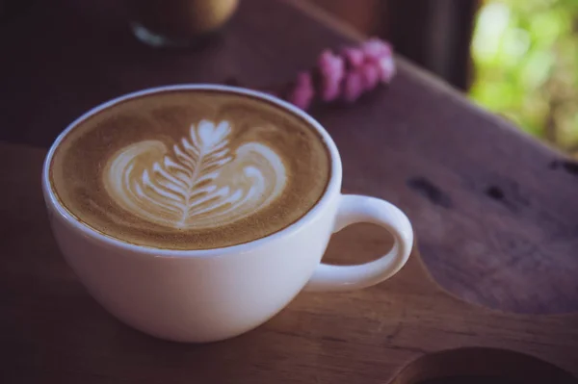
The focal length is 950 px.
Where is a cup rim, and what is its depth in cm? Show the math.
Location: (210, 251)
Edges: (42, 185), (340, 167)
Size in the image = √((340 - 42)² + (185 - 167)²) = 299 px
Physical size ≈ 9.5 cm
Distance = focal length · physical size / size in the image = 950 · 9.5 / 299 = 30.2 cm
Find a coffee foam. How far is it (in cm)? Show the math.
Location: (190, 169)
Edges: (51, 173), (328, 166)
Size in the image = √((328 - 51)² + (173 - 166)²) = 277 px
Physical size ≈ 9.6 cm
Distance = focal length · physical size / size in the image = 950 · 9.6 / 277 = 32.9 cm
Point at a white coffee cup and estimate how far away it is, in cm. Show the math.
Location: (227, 269)
Edges: (77, 272), (412, 241)
Size in the image = √((412 - 77)² + (272 - 241)²) = 336 px
Physical size ≈ 10.7 cm
Distance = focal length · physical size / size in the image = 950 · 10.7 / 336 = 30.3 cm
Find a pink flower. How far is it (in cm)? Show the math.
Location: (330, 74)
Edges: (328, 101), (330, 51)
Size in the image = √((330 - 328)² + (101 - 51)²) = 50 px
Physical size ≈ 2.5 cm
Distance = focal length · physical size / size in the image = 950 · 2.5 / 50 = 47.5 cm
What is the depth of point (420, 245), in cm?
38.1
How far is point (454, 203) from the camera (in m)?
0.41
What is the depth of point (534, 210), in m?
0.40
